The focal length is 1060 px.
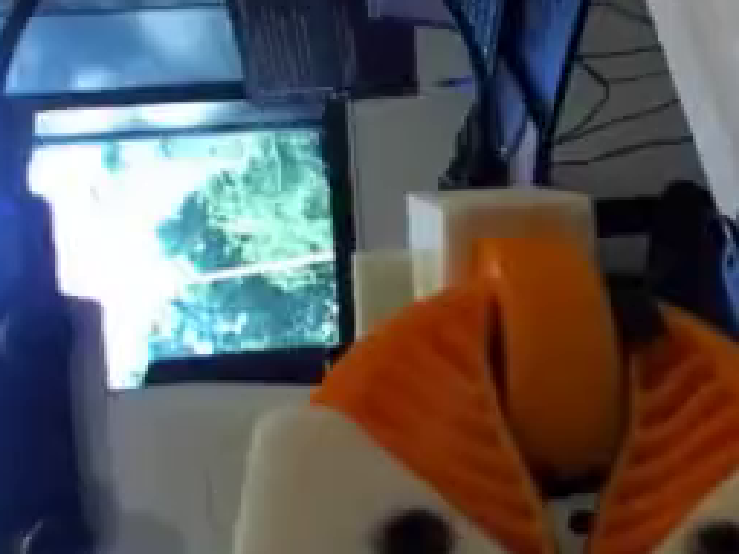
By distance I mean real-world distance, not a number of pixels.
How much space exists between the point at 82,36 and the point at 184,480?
11.008ft

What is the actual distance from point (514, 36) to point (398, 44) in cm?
106.2

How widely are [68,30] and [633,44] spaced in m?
1.803

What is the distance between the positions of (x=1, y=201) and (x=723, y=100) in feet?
1.214

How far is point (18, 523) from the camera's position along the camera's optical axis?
13.18 inches

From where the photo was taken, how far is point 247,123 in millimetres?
3569

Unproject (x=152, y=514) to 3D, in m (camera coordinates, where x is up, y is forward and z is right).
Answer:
(-0.073, 0.343, -0.065)

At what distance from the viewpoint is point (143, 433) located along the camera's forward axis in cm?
34.7

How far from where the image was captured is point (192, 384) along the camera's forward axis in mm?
372

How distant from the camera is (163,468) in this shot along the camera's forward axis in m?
0.344

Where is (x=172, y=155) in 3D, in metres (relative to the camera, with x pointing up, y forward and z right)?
(0.395, 3.570, -0.619)

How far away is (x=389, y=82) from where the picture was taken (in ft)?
7.537

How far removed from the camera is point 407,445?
162mm

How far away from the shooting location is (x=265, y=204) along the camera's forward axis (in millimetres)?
3515

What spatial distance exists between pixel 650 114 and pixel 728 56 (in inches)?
89.31

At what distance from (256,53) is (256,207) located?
1.342 m

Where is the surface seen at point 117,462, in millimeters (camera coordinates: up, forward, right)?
(-57, 345, -75)

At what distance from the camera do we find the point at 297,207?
350.5 centimetres
